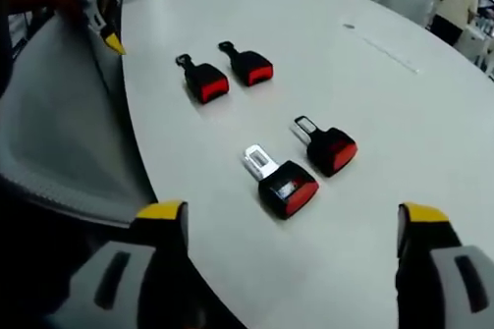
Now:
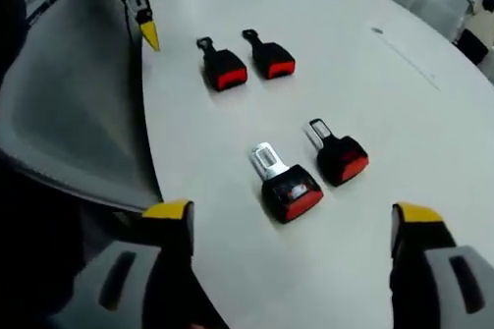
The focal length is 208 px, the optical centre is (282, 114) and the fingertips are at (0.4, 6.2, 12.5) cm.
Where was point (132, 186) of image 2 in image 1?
[131, 203]
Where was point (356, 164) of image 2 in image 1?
[345, 152]
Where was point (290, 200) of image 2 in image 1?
[287, 195]
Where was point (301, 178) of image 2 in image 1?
[295, 172]
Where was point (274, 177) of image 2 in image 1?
[268, 176]
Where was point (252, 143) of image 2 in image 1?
[243, 148]
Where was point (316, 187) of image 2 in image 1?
[311, 179]
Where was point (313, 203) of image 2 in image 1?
[311, 195]
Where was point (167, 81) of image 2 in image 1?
[152, 100]
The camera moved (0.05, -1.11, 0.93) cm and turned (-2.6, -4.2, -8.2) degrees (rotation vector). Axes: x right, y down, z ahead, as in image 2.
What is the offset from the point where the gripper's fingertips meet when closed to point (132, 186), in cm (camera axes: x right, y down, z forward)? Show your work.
Same point in image 1: (131, 203)
Lens distortion: large, but it has little effect on this depth
Corrected for the turn = (131, 203) rotated by (2.6, 4.2, 8.2) degrees = (146, 168)
Parallax in y = 168 - 186 = -18 px
Pixels from centre = 168 - 114 = 54 px
Depth = (focal length * move down - pixels from centre * move ahead) / parallax = (208 * (-1.11) - 54 * 0.93) / (-18) = (-230.88 - 50.22) / (-18) = -281.1 / (-18) = 15.6 cm
Right of the camera ~ -14.9 cm
Down from the camera ~ 7.1 cm
Offset = (right, down, depth) - fingertips = (-14.9, 7.1, 15.6) - (0.4, 6.2, 12.5) = (-15.3, 0.9, 3.1) cm
Would the fingertips close on that exact spot? no
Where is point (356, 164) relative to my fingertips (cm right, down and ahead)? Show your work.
Same point in image 1: (345, 152)
Lens distortion: too large to triangulate
Depth ~ 21.7 cm
Right of the camera ~ 8.1 cm
Down from the camera ~ 5.6 cm
Offset = (right, down, depth) - fingertips = (8.1, 5.6, 21.7) - (0.4, 6.2, 12.5) = (7.7, -0.6, 9.2) cm
Would the fingertips close on that exact spot? no
